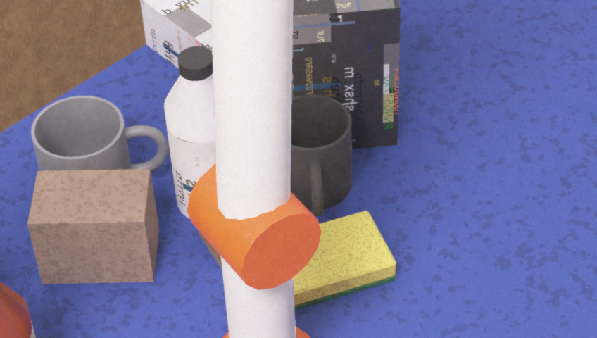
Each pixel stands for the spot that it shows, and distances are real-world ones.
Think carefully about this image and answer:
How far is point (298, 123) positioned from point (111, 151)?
17.7 cm

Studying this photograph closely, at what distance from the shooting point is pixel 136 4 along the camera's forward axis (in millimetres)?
1947

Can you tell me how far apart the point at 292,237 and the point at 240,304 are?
0.086 meters

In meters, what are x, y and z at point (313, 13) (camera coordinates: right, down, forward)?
(0.013, -0.135, 1.265)

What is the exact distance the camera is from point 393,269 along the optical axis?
1254 millimetres

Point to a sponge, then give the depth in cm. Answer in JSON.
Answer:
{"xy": [344, 261], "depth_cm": 125.3}

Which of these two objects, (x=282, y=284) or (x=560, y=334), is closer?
(x=282, y=284)

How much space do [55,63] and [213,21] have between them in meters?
1.015

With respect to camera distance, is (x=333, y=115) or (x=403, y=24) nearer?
(x=333, y=115)

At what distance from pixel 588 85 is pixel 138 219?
49.1 cm

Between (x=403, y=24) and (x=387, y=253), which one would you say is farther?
(x=403, y=24)

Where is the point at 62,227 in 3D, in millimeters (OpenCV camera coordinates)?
(-199, 49, 1225)

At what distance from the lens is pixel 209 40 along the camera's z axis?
4.624ft

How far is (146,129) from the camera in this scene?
51.63 inches

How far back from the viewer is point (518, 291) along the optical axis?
125.4 centimetres

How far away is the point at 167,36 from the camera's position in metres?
1.457

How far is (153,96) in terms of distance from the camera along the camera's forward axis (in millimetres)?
1448

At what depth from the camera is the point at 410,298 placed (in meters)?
1.253
